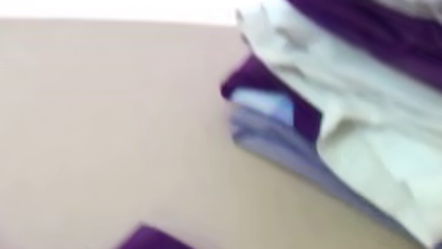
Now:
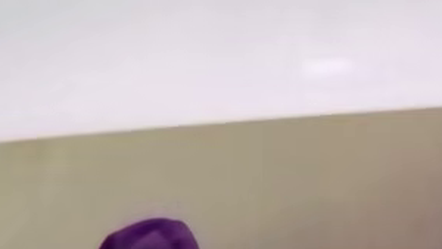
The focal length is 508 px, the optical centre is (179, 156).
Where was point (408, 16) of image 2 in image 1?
out of view
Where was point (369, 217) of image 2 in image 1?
[184, 60]
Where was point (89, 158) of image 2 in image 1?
[31, 22]
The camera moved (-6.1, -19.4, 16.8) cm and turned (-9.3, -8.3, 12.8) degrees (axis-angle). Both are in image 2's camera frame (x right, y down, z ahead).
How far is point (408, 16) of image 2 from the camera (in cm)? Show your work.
In image 1: out of view, so can't triangulate
Depth ≈ 27.7 cm
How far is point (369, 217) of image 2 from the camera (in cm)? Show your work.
In image 1: (184, 60)
Lens distortion: too large to triangulate
Depth ≈ 25.5 cm
